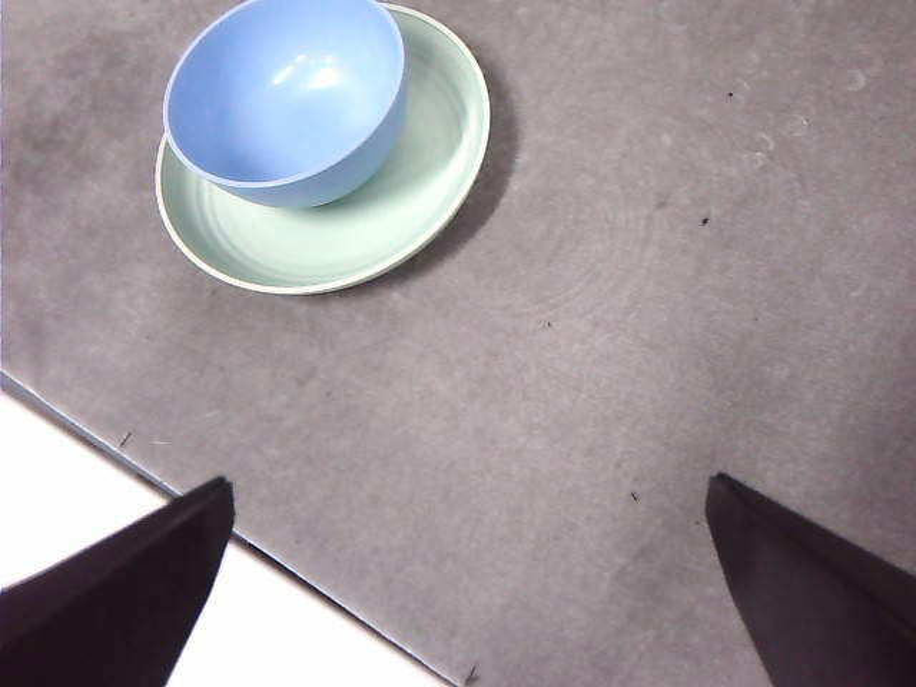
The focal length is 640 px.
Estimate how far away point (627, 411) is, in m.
0.310
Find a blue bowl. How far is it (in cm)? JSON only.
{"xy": [284, 106], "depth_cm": 40.4}
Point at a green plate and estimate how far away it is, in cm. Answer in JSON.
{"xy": [338, 244], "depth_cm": 36.9}
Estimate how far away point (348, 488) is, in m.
0.320
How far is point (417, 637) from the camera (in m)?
0.290
